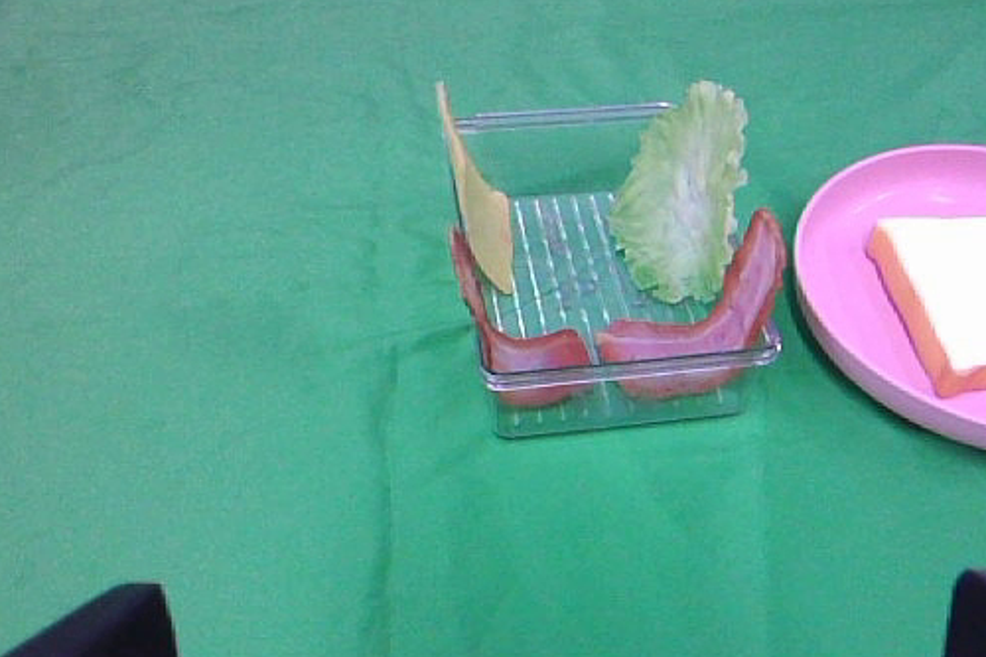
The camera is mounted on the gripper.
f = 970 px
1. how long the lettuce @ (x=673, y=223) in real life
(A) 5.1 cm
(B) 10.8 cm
B
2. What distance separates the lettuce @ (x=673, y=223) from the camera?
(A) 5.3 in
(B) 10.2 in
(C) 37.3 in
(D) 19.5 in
D
